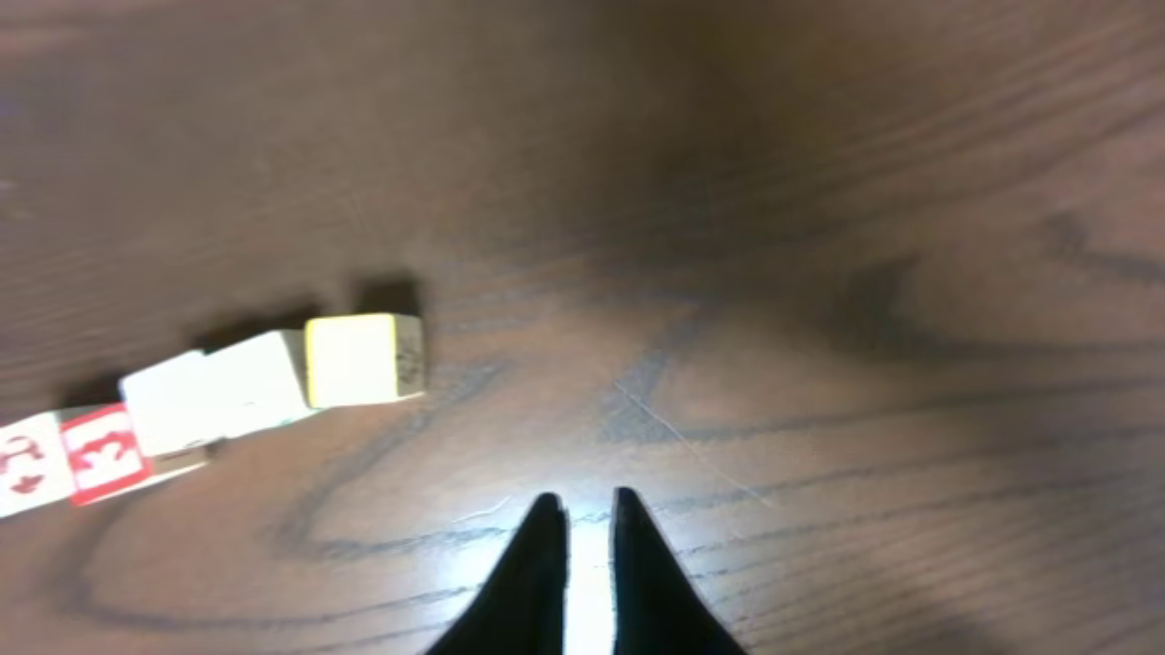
### How wide does the hand have to open to take the ball block at (168, 392) in m? Number only.
0.031

